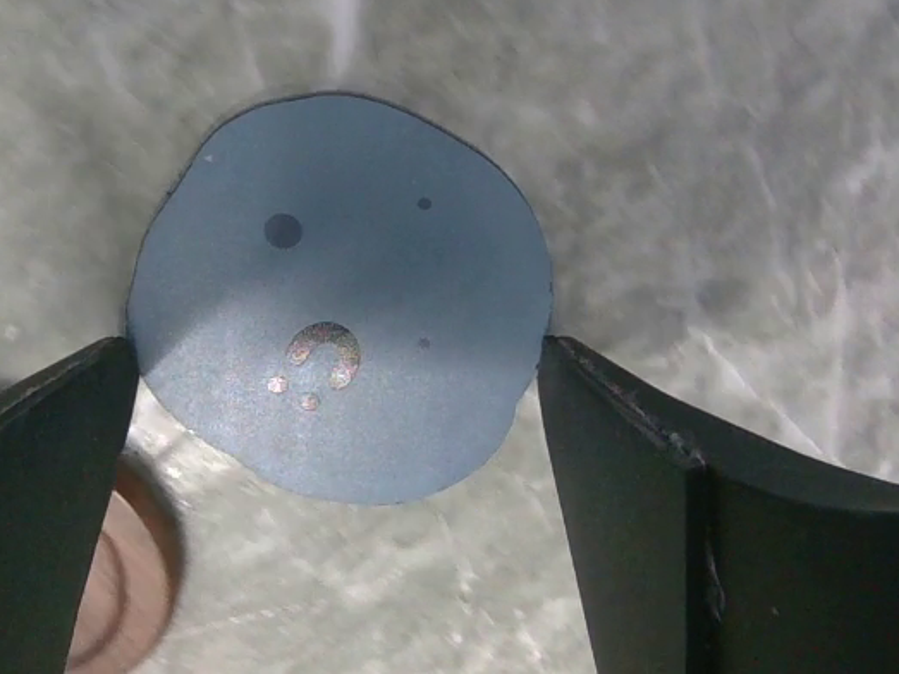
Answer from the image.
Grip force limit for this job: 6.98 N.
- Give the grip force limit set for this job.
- 6.98 N
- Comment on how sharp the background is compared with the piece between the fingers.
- The background is blurrier.
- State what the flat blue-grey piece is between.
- It is between the two dark gripper fingers.
- Tell me the sideways offset of the blue coaster seen at (346, 262) relative to the end effector.
- Close to 0.2 cm right.
- Distance of the blue coaster seen at (346, 262) from the lens?
- Approximately 14.3 cm.
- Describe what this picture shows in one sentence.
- A flat, rounded blue-grey piece with a few small dark spots and a curved shiny mark sits between two dark gripper fingers above a mottled grey surface, with part of a round brownish object at the lower left.
